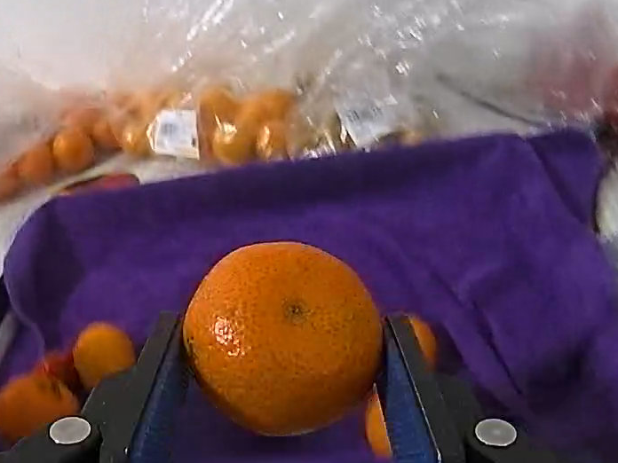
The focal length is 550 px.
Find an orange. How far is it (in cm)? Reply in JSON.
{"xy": [280, 323], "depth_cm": 10.1}
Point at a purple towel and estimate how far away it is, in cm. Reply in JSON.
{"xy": [472, 235], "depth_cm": 29.6}
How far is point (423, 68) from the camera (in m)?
0.338
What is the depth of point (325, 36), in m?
0.401
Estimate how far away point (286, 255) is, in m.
0.112
